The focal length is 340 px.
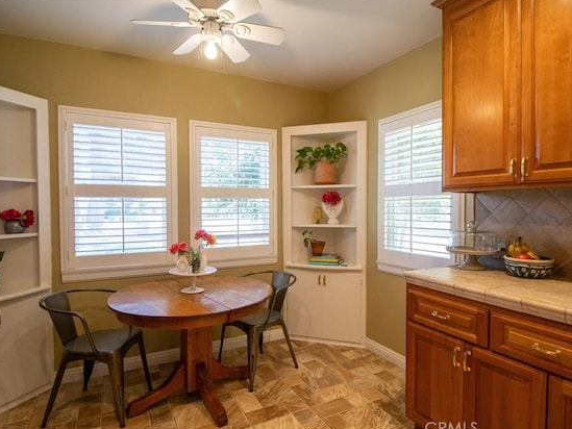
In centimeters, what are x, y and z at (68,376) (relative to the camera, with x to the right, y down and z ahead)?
(-170, 127, 268)

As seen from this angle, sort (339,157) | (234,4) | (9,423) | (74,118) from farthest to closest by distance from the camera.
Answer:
(339,157) > (74,118) > (9,423) > (234,4)

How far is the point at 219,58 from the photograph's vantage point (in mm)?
2964

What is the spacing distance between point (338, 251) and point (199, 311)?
6.40ft

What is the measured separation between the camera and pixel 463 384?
1.65 metres

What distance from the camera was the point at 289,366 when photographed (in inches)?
114

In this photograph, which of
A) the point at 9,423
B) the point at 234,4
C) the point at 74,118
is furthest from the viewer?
the point at 74,118

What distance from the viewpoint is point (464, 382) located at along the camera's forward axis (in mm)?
1649

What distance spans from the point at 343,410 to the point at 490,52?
2361mm

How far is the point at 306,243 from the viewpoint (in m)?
3.58

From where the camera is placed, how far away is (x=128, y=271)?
114 inches

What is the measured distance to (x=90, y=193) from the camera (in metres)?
2.76

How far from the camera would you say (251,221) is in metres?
3.40

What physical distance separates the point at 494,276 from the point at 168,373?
2.56 metres

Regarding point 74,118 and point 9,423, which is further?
point 74,118

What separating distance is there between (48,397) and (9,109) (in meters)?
2.09

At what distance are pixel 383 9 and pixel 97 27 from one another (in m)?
2.01

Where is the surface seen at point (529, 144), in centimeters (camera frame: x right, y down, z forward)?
(122, -35, 165)

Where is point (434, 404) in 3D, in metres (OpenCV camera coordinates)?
(0.81, 1.04, 1.81)

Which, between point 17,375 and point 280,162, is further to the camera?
point 280,162

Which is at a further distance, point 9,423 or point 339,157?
point 339,157

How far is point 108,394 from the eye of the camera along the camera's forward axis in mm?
2505

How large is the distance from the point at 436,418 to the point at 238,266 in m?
2.09
